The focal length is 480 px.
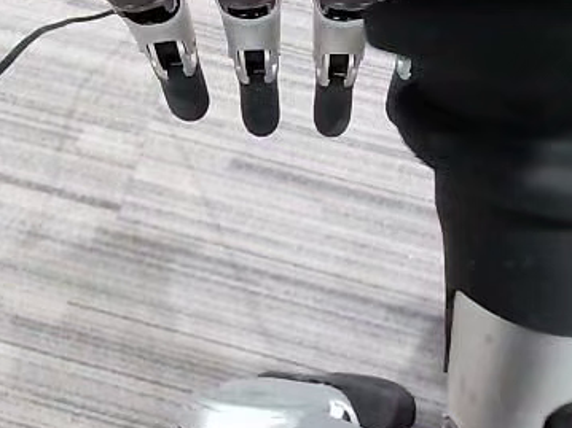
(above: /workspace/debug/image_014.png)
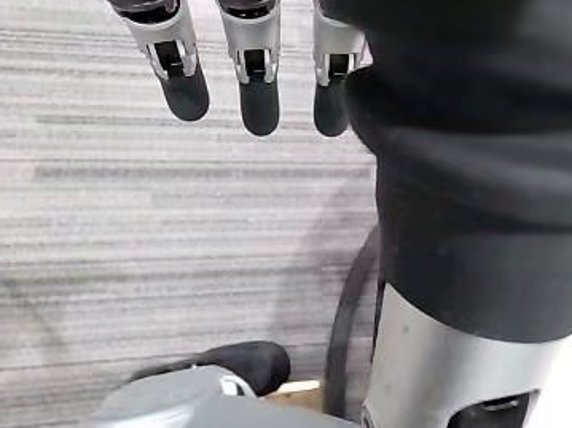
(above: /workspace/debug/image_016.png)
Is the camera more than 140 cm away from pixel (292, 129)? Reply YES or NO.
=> NO
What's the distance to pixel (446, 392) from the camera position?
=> 6.8 cm
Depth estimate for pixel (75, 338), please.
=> 52.9 cm
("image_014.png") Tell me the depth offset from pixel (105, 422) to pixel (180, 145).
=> 10.1 cm
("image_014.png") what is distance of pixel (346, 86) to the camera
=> 19.1 cm
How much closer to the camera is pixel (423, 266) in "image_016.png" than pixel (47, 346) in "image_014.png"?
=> 49.0 cm
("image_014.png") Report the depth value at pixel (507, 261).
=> 6.0 cm
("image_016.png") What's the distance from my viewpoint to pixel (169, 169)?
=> 59.2 cm
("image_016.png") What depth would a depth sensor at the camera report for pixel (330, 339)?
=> 55.7 cm
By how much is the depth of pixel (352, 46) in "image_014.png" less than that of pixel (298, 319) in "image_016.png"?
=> 39.3 cm
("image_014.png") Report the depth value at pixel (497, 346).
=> 6.7 cm
